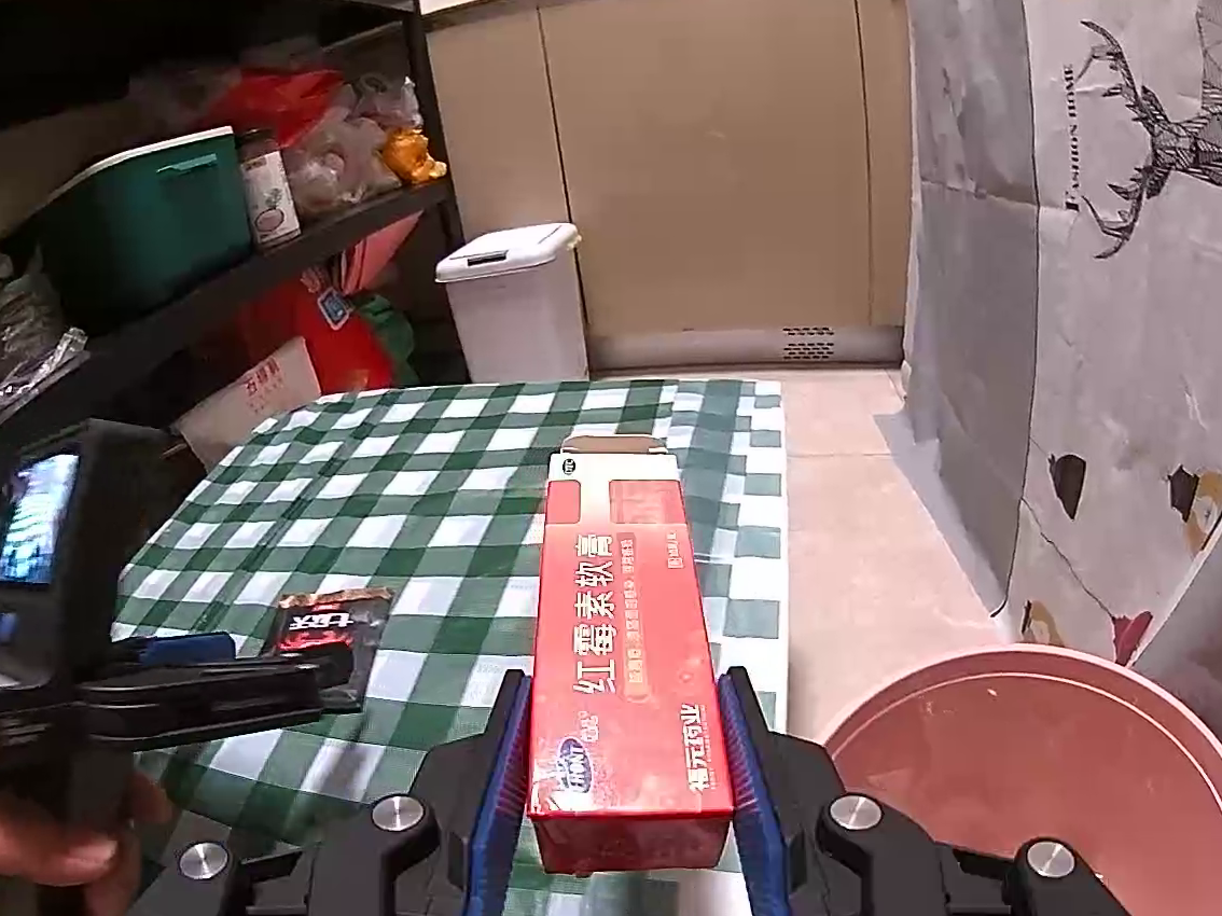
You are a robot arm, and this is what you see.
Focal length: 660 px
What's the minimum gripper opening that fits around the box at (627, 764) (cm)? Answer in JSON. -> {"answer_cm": 3}
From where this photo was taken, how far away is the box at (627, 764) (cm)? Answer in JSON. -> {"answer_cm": 11}
